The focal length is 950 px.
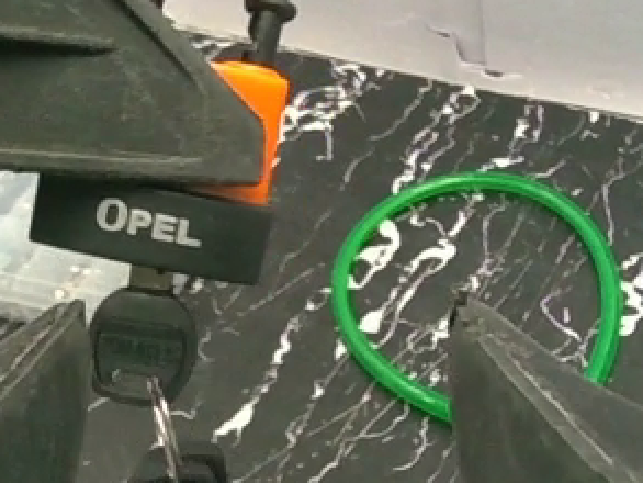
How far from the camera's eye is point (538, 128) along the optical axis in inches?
29.30

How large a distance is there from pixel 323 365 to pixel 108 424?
0.472 ft

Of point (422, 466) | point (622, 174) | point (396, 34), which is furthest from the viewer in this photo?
point (396, 34)

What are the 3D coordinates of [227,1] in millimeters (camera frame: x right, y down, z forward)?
(-93, -234, 915)

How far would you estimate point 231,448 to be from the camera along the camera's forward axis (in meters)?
0.583

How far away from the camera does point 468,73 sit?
80.3 centimetres

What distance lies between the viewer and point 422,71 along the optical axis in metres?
0.822

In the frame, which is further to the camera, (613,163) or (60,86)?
(613,163)

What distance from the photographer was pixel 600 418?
0.099 metres

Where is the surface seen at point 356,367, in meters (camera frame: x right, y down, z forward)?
(0.021, 0.080, 0.612)

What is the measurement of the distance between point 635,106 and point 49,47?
64.3cm

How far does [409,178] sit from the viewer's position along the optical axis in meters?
0.730

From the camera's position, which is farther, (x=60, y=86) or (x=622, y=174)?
(x=622, y=174)

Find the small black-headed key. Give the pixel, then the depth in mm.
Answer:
[141, 343], 191 mm

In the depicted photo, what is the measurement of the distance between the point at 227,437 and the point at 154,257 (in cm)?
42.8

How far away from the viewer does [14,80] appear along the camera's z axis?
0.547 ft

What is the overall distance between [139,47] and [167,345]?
0.198ft

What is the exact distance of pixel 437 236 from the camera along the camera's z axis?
681mm
